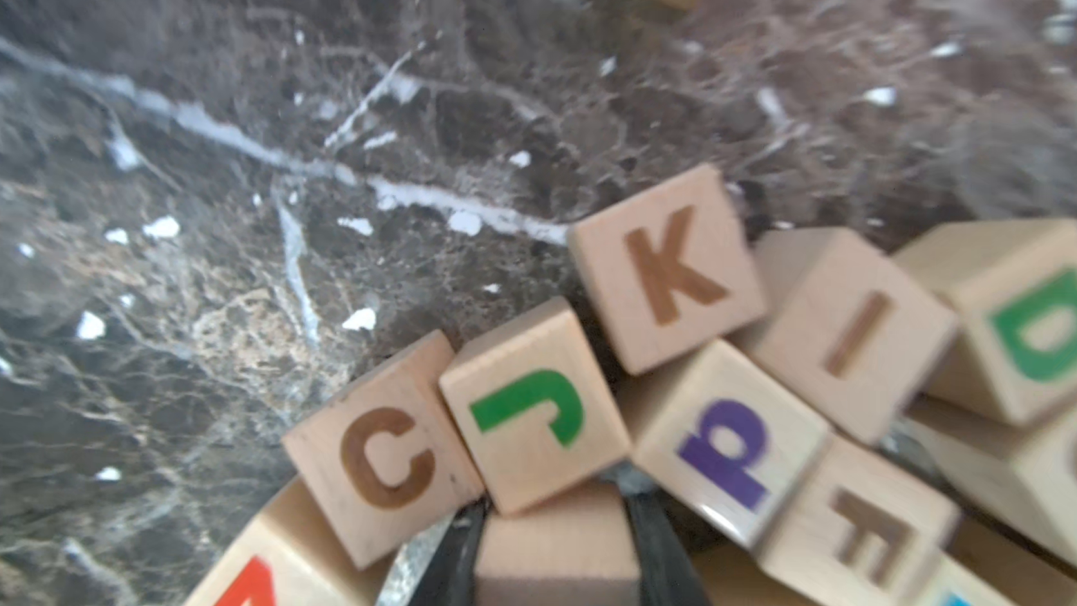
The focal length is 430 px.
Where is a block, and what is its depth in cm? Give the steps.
Location: (659, 252)
Endpoints: (594, 305), (743, 235)
Apparent size = √((743 − 594)² + (305 − 235)²) = 165 px
Physical size ≈ 3.1 cm
Distance = focal length × physical size / apparent size = 430 × 3.1 / 165 = 8.1 cm
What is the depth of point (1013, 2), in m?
0.111
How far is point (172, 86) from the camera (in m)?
0.109
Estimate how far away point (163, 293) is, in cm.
11.1
